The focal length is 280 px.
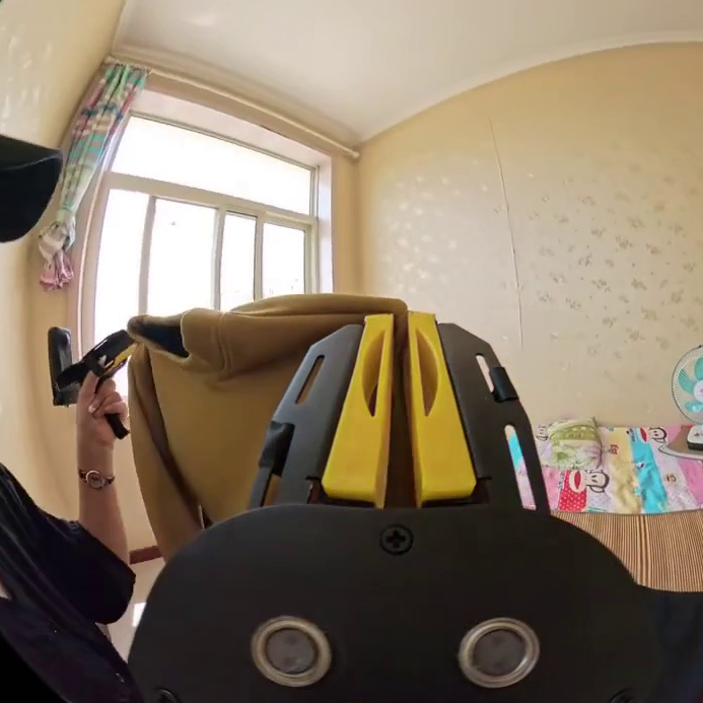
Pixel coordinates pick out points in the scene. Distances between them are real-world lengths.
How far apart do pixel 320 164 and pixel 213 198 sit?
4.037ft

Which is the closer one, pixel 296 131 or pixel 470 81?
pixel 470 81

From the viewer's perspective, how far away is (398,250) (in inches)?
90.29

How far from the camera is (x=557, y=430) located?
4.305 feet

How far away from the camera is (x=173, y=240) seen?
1.855 metres

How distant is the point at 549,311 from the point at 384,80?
2327 millimetres

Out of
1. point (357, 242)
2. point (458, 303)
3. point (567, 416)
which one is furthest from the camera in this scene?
point (357, 242)

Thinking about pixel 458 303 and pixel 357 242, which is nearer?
pixel 458 303

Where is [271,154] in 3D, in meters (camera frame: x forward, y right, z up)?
(2.372, -0.874, 1.921)

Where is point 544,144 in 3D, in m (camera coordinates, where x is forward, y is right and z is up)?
(1.260, 1.248, 1.366)

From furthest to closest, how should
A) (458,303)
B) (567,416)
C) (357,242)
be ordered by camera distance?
(357,242), (458,303), (567,416)

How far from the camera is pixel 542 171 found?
52.06 inches

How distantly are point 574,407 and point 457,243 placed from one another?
4.598 feet

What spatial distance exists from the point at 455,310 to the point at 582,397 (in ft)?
3.486

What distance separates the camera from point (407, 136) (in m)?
2.098

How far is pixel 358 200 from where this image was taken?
261.5 centimetres

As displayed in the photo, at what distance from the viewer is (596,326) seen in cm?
123.3

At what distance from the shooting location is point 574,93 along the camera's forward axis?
978mm

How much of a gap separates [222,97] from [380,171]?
1.664 m

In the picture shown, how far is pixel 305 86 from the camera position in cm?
183.9

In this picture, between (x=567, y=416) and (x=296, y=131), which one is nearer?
(x=567, y=416)

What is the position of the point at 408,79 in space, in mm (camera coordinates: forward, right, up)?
(1659, 392, 2283)

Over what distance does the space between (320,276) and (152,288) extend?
57.38 inches
